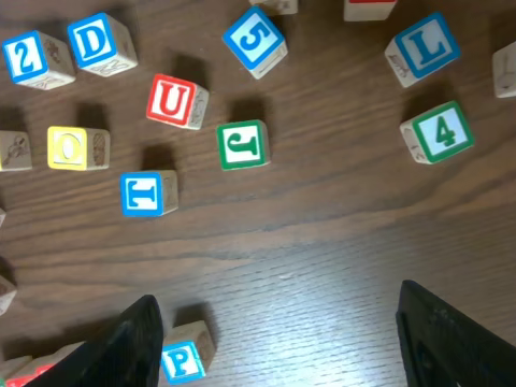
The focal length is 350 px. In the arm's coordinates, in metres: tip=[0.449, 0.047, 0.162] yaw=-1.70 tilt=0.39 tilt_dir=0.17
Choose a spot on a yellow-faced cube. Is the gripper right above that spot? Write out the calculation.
Yellow-faced cube: pixel (77, 144)
Spot straight below the gripper: (298, 226)
Gap right in the image ≈ -0.153 m
Gap up in the image ≈ 0.060 m
Image right, in the arm's axes = (cos(yaw), sin(yaw)) = (cos(-1.70), sin(-1.70)) = (-0.129, -0.992)
Image up, in the arm's axes = (-sin(yaw), cos(yaw)) = (0.992, -0.129)
Move = gap right * image right + gap up * image up = -0.153 * (-0.129, -0.992) + 0.060 * (0.992, -0.129) = (0.079, 0.144) m
Goal = tip + move = (0.449, 0.047) + (0.079, 0.144) = (0.528, 0.191) m
Distance to move = sqrt(0.079^2 + 0.144^2) = 0.164 m
Lined up (within 0.02 m)? 0.164 >= 0.02, so no
